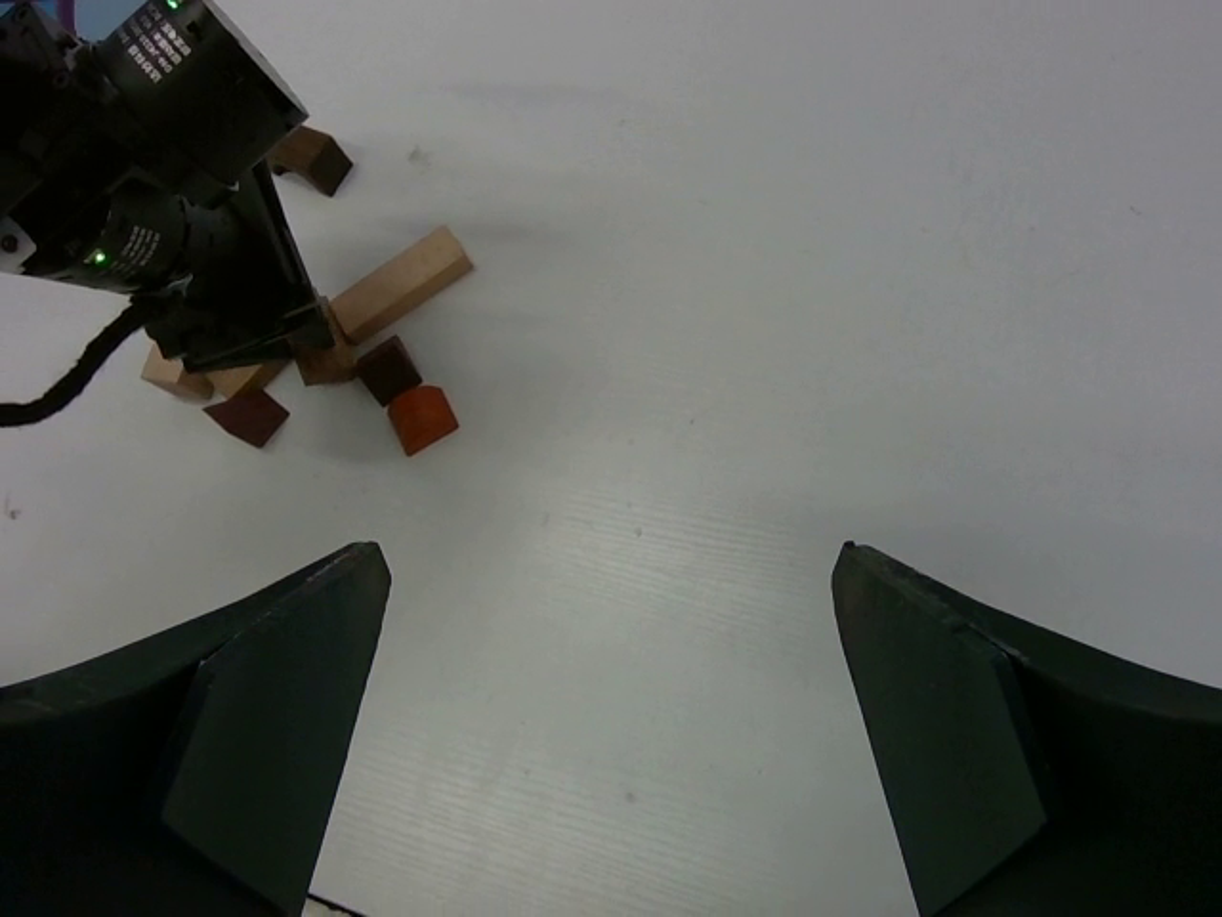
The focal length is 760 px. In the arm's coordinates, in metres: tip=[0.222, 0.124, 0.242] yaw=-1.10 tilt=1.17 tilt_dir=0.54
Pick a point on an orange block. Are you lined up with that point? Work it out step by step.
Orange block: at (422, 415)
Spot straight below the gripper: (702, 642)
Gap right in the picture ≈ -0.154 m
Gap up in the picture ≈ 0.129 m
Picture right, in the arm's axes = (cos(yaw), sin(yaw)) = (cos(-1.10), sin(-1.10)) = (0.454, -0.891)
Picture up, in the arm's axes = (-sin(yaw), cos(yaw)) = (0.891, 0.454)
Move = gap right × picture right + gap up × picture up = -0.154 × (0.454, -0.891) + 0.129 × (0.891, 0.454) = (0.045, 0.196) m
New position = tip + move = (0.222, 0.124) + (0.045, 0.196) = (0.267, 0.320) m
Length of the move = √(0.045² + 0.196²) = 0.201 m
Lined up (within 0.02 m)? 0.201 ≥ 0.02, so no
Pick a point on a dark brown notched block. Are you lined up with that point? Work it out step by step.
Dark brown notched block: at (388, 371)
Spot straight below the gripper: (702, 642)
Gap right in the picture ≈ -0.176 m
Gap up in the picture ≈ 0.157 m
Picture right, in the arm's axes = (cos(yaw), sin(yaw)) = (cos(-1.10), sin(-1.10)) = (0.454, -0.891)
Picture up, in the arm's axes = (-sin(yaw), cos(yaw)) = (0.891, 0.454)
Move = gap right × picture right + gap up × picture up = -0.176 × (0.454, -0.891) + 0.157 × (0.891, 0.454) = (0.060, 0.228) m
New position = tip + move = (0.222, 0.124) + (0.060, 0.228) = (0.282, 0.352) m
Length of the move = √(0.060² + 0.228²) = 0.236 m
Lined up (within 0.02 m)? 0.236 ≥ 0.02, so no
